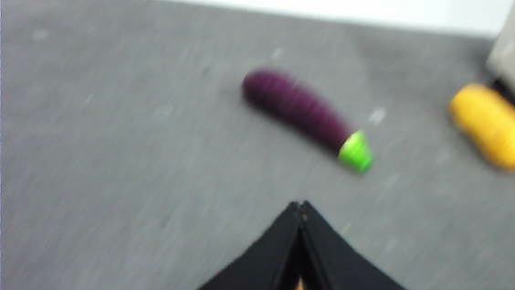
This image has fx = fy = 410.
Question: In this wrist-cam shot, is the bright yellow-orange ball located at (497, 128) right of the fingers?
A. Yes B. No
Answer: A

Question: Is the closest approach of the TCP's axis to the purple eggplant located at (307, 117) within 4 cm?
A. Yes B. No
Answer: B

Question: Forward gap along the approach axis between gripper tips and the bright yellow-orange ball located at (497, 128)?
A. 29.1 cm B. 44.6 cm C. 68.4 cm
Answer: A

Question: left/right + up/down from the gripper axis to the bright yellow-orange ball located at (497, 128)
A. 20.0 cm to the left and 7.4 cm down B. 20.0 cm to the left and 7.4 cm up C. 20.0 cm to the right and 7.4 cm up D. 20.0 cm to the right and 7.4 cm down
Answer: D

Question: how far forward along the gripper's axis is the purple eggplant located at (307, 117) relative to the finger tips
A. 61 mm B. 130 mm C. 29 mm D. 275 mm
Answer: D

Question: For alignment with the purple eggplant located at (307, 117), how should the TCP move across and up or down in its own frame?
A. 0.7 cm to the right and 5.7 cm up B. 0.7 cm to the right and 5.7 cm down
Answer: B

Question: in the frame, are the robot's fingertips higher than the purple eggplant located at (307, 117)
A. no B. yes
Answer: A

